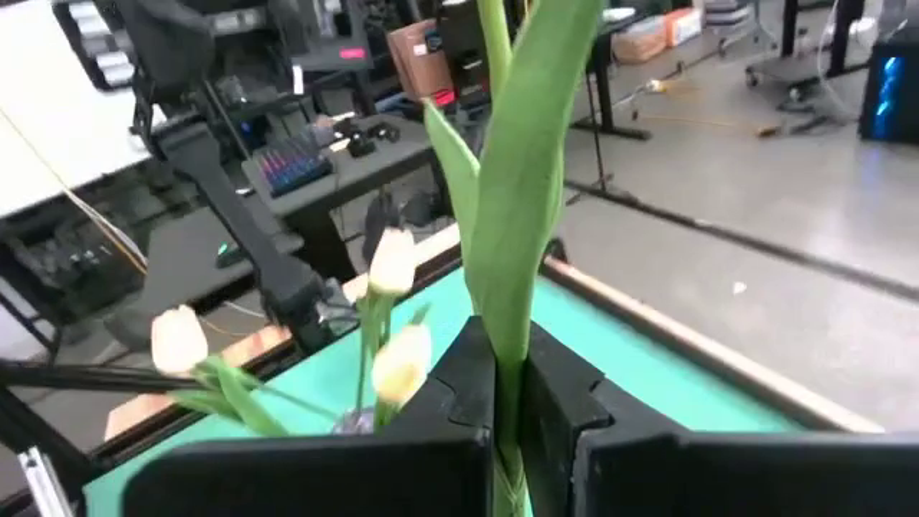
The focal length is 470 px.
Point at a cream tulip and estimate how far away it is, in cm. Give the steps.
Location: (177, 335)
Edge pixels: (164, 313), (189, 371)
Size in pixels = √((189 - 164)² + (371 - 313)²) = 63 px
Real size ≈ 5.0 cm
Distance from the camera = focal length · real size / size in pixels = 470 · 5.0 / 63 = 37.3 cm
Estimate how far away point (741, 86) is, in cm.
333.8
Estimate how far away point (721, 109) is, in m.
3.128
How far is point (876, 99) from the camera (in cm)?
224.4
